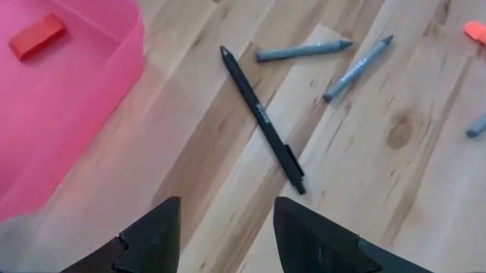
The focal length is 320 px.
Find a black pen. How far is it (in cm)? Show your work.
Location: (281, 149)
Opposite edges: (225, 48), (304, 191)
Span in the image = sqrt((304 - 225)^2 + (191 - 48)^2) = 163 px
Actual span ≈ 14.1 cm
Depth = focal length * actual span / span in the image = 320 * 14.1 / 163 = 27.7 cm
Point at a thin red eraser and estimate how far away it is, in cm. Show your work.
Location: (37, 37)
Opposite edges: (13, 51), (60, 22)
Span in the image = sqrt((60 - 13)^2 + (51 - 22)^2) = 55 px
Actual span ≈ 4.9 cm
Depth = focal length * actual span / span in the image = 320 * 4.9 / 55 = 28.5 cm
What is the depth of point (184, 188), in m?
0.26
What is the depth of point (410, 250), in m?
0.25
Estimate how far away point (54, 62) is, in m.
0.28
